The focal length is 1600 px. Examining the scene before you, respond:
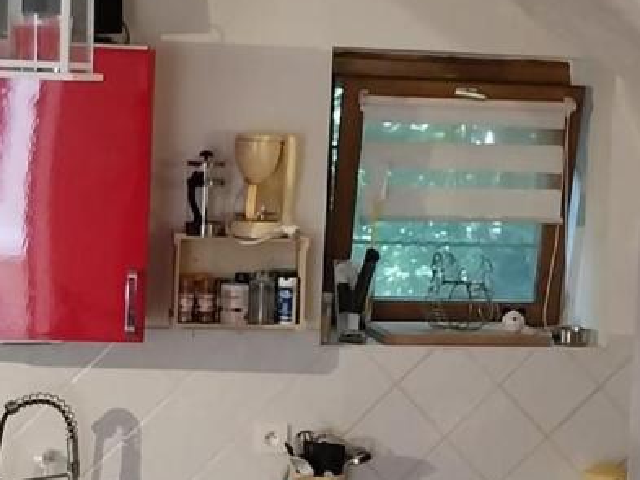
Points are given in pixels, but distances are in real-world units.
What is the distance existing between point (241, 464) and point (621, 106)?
4.39 feet

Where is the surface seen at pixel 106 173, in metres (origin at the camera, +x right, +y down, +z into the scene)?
(-0.48, -0.15, 3.60)

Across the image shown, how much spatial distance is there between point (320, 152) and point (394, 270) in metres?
0.47

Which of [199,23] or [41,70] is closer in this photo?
[41,70]

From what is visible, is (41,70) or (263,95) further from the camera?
(263,95)

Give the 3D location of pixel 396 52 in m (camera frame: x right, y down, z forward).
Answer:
(0.20, -0.48, 4.08)

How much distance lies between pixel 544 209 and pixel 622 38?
763 millimetres

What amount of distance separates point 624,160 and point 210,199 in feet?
3.54

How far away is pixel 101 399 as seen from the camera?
399 cm

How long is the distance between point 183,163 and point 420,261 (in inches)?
29.2

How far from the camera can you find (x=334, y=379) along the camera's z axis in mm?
4067

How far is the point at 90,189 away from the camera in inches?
142

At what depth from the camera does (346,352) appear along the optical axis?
4067mm

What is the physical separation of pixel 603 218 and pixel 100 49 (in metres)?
1.44

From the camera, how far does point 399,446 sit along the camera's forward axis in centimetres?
410

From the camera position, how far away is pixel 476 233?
4.33m

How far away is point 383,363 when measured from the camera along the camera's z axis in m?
4.09

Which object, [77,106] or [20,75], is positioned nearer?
[20,75]

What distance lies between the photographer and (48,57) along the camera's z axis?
8.21 ft

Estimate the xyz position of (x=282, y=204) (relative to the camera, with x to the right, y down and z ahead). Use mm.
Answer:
(-94, -90, 4009)

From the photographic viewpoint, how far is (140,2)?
3946 millimetres
